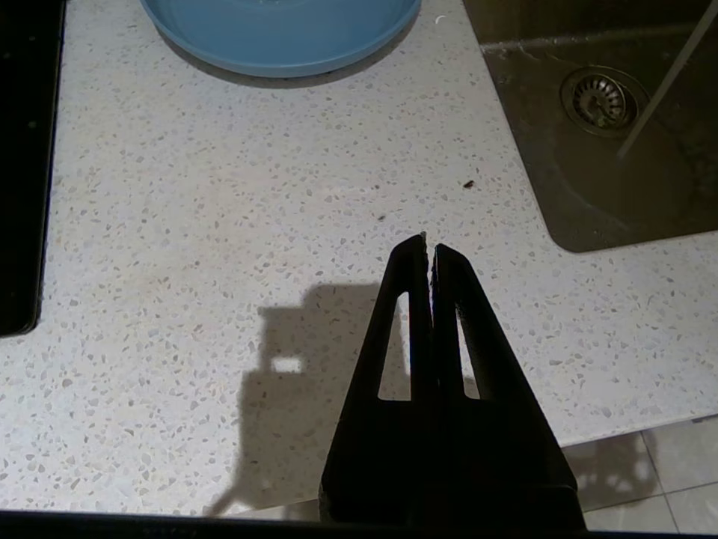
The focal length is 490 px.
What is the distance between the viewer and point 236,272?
0.842 feet

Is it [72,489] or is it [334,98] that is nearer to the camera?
[72,489]

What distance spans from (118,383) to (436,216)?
0.184 meters

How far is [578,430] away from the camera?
0.751ft

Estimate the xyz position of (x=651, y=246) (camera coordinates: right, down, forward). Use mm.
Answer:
(168, -13, 271)

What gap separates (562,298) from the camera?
0.256 meters

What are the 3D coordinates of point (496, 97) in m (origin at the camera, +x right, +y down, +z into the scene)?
(0.090, -0.113, 0.316)

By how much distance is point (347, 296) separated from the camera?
253 millimetres

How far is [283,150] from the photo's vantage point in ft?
0.947

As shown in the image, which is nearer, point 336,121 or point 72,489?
point 72,489

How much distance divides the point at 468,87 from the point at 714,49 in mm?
211

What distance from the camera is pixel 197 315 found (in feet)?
0.810

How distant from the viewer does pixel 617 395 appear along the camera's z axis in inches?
9.29

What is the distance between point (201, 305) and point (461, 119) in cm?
19.2

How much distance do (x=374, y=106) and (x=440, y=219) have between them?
89 millimetres

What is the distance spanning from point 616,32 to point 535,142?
0.137 metres

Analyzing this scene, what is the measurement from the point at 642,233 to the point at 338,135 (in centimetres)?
19.1

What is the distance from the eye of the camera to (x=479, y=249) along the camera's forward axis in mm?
267

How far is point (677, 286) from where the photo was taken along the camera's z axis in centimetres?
26.1

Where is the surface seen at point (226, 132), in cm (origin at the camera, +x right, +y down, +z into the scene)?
(-7.9, -8.1, 29.2)
